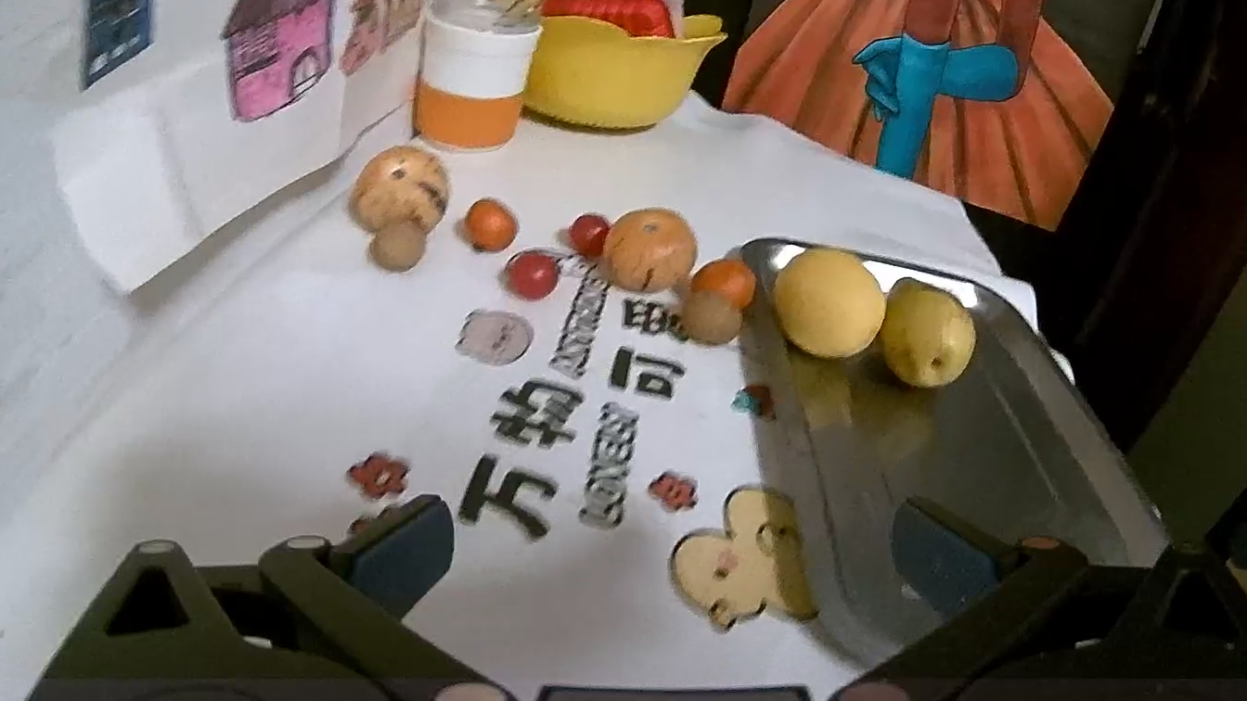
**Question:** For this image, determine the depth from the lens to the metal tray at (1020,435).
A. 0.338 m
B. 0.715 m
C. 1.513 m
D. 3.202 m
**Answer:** A. 0.338 m

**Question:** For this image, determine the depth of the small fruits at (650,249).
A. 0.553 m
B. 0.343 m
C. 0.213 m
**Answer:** B. 0.343 m

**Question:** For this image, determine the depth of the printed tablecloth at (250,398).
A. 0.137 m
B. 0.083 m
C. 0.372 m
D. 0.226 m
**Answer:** D. 0.226 m

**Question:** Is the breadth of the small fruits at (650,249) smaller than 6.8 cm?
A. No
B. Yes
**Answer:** B. Yes

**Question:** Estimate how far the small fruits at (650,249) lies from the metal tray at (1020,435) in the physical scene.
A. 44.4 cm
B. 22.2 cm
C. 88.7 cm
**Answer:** B. 22.2 cm

